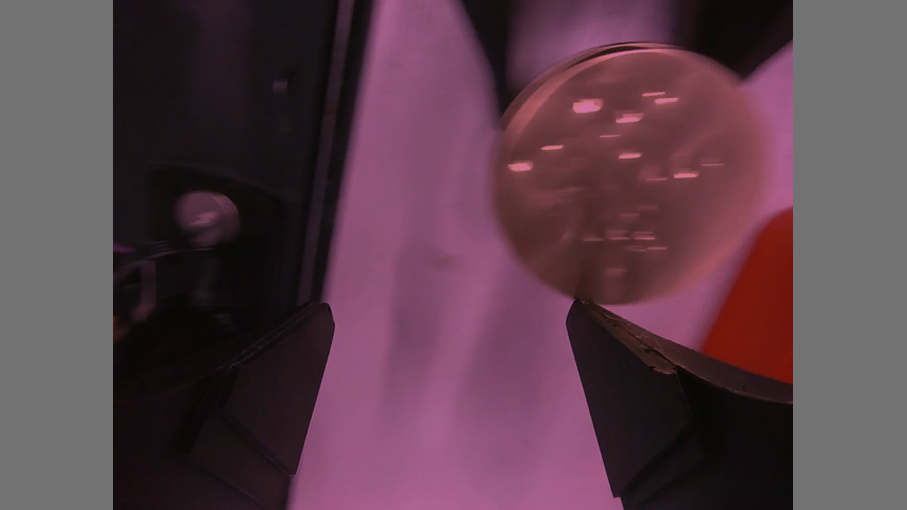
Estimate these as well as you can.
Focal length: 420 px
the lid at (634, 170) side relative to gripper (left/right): right
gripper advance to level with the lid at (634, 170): 0.6 in
